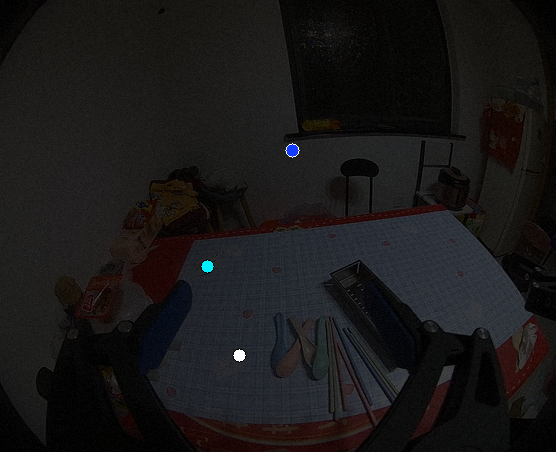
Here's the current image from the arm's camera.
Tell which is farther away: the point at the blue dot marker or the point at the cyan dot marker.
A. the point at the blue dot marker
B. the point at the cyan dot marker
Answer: A
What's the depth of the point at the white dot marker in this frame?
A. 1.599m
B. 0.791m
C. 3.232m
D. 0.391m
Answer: D
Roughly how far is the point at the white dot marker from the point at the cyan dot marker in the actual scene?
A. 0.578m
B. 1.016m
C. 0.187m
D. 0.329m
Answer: D
